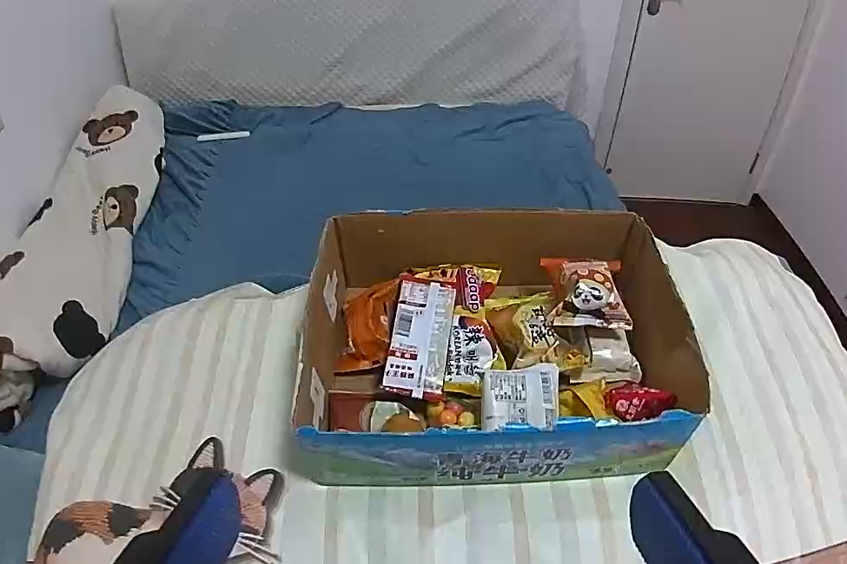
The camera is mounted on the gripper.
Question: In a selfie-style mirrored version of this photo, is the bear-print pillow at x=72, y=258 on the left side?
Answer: No.

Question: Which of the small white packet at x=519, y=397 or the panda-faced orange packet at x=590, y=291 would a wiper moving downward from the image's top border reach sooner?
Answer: The panda-faced orange packet.

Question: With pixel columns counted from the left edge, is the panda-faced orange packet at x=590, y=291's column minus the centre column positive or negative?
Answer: Positive.

